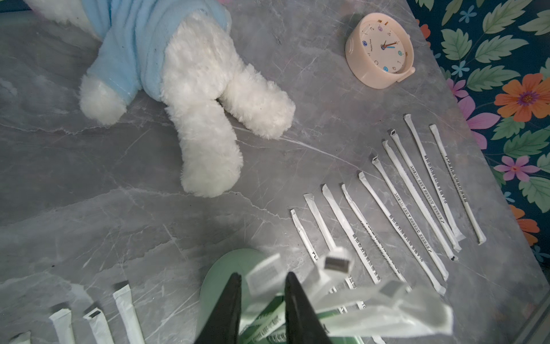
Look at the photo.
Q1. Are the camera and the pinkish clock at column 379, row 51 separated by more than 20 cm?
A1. Yep

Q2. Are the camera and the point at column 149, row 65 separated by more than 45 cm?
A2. Nope

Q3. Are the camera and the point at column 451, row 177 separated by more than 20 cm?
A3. Yep

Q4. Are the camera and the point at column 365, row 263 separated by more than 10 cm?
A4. Yep

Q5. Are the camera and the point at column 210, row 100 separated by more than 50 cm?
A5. Nope

